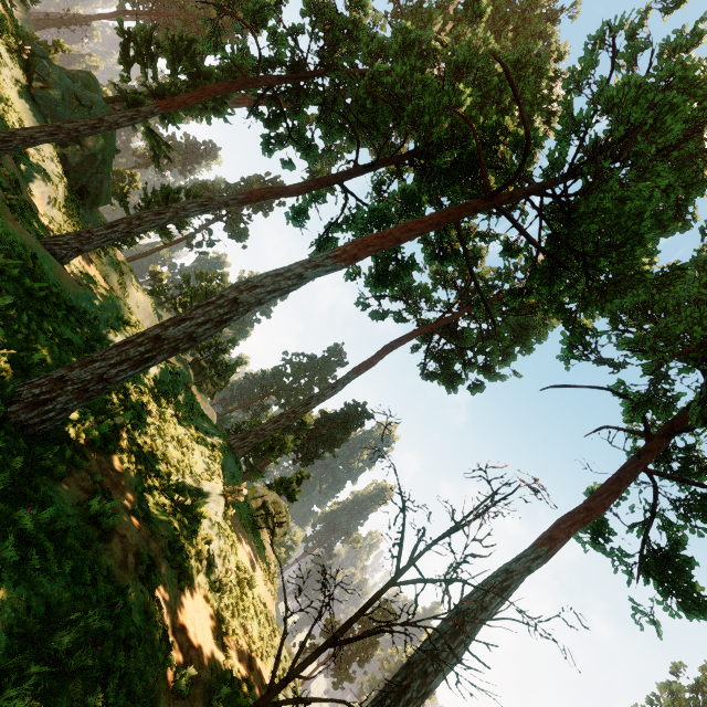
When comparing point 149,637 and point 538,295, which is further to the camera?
point 538,295

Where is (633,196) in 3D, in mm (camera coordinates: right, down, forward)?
(7291, -4098, 9203)

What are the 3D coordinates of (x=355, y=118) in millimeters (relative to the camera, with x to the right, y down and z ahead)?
(91, -12928, 19469)

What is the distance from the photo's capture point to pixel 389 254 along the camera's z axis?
15414 mm

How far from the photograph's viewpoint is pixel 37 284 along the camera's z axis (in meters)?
10.0

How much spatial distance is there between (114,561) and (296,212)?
17285 mm

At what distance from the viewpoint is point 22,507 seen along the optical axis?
199 inches

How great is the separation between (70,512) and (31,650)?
8.05ft

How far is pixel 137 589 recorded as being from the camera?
20.7ft

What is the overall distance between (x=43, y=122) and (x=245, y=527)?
22394 millimetres

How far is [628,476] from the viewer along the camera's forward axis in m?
11.9

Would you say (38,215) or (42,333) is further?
(38,215)

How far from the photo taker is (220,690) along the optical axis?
23.4 ft

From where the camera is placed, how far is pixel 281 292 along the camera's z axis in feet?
28.6

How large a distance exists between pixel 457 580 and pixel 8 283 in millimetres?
12736

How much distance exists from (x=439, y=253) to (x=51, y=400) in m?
12.5

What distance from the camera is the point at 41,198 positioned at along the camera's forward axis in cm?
1617

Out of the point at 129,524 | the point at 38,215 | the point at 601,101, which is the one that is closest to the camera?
the point at 129,524

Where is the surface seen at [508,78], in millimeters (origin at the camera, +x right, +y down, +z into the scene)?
(4322, -7644, 9844)

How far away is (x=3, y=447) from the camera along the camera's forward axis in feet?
18.5

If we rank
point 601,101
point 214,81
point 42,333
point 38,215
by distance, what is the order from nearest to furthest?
point 42,333 → point 601,101 → point 38,215 → point 214,81

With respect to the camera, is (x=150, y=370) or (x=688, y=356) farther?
(x=150, y=370)

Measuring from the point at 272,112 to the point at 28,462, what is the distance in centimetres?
2048
